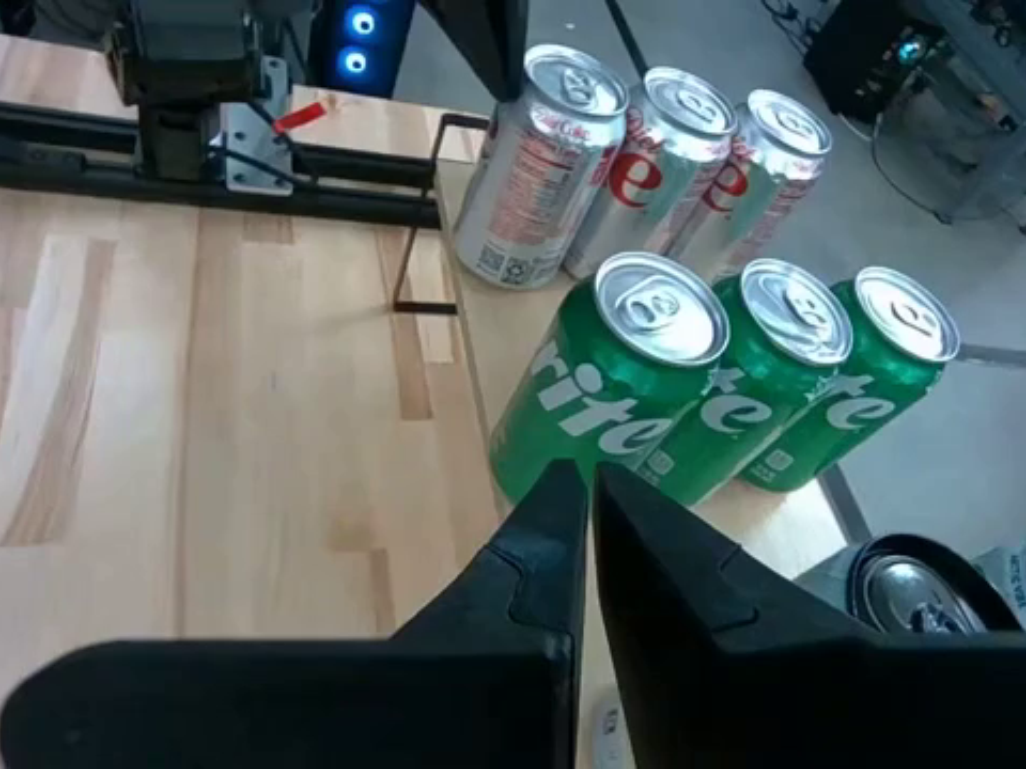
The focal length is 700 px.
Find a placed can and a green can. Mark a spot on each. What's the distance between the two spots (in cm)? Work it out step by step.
Placed can: pixel (680, 116), depth: about 34.5 cm
Green can: pixel (898, 317), depth: about 30.2 cm
Offset in the image plane: about 13.5 cm
Depth offset = 34.5 - 30.2 = 4.3 cm
Total distance = sqrt(offset in the image plane^2 + depth offset^2) = sqrt(13.5^2 + 4.3^2) = 14.2 cm
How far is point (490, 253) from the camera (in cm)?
38.1
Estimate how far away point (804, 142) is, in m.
0.38
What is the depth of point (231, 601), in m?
0.40
